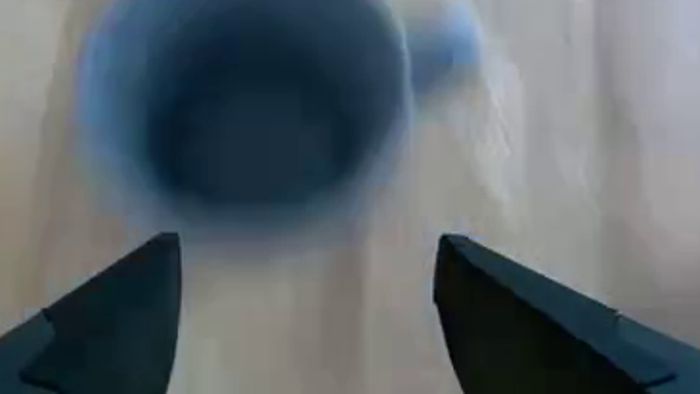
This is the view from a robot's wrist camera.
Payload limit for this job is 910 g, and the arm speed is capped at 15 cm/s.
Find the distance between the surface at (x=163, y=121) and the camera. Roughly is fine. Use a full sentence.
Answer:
The camera sees the surface at (x=163, y=121) at a depth of 23 cm.
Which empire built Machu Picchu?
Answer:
The Inca Empire
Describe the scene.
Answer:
A blurry blue mug with its handle to the right sits on a pale, wood-like surface. Two dark gripper fingers reach in from the lower left and lower right corners.
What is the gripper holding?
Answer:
Nothing
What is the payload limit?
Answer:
The payload limit is 910 g.
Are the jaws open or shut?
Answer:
The jaws are open, with a wide gap between them.
